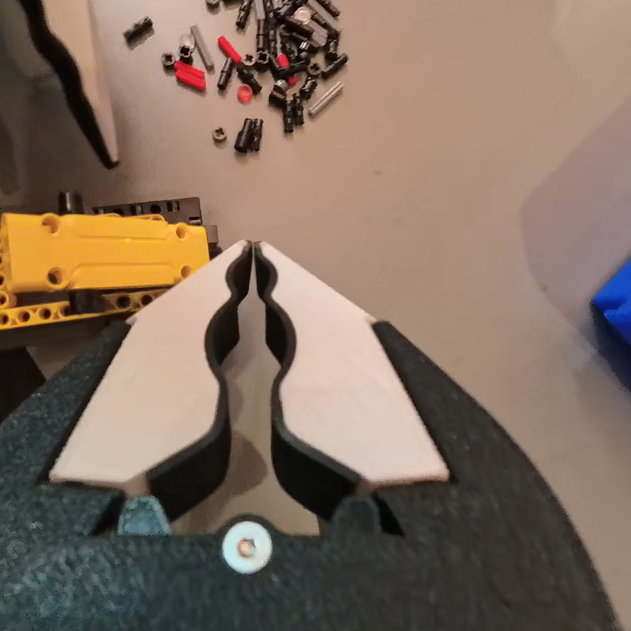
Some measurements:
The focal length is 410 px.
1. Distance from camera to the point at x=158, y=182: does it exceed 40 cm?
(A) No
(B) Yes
A
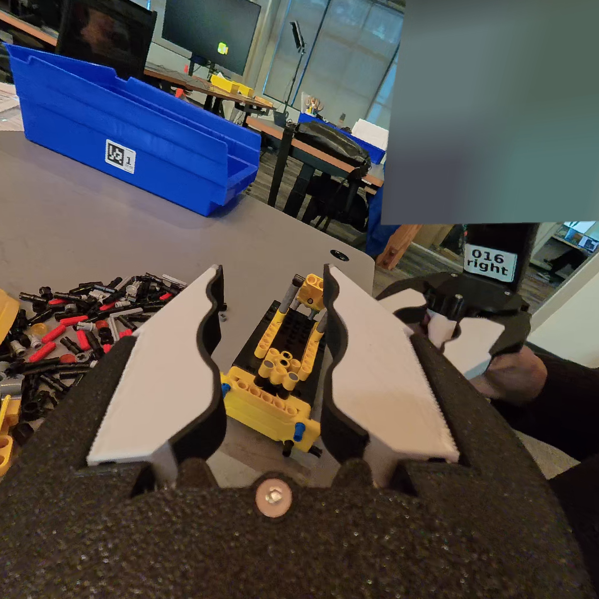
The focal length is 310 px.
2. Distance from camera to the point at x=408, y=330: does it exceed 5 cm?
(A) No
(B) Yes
B
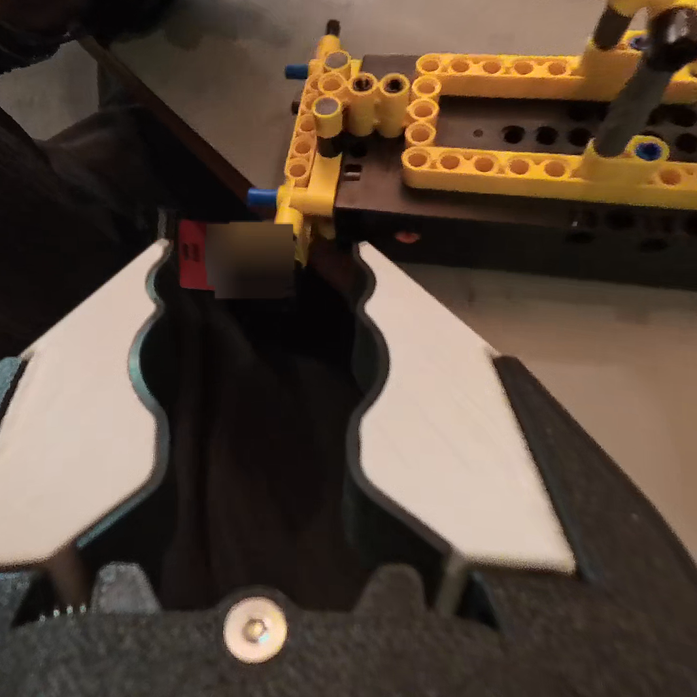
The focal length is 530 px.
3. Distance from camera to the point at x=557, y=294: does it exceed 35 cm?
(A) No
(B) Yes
A
